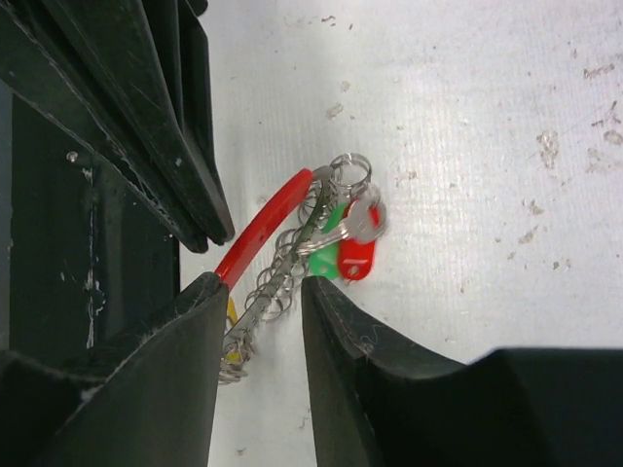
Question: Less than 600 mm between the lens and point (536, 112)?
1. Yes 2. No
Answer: 1.

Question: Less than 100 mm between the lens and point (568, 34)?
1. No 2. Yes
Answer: 1.

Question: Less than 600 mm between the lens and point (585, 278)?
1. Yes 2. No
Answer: 1.

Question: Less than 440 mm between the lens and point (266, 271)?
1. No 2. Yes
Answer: 2.

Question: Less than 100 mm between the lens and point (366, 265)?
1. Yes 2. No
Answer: 2.

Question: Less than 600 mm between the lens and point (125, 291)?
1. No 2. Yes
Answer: 2.

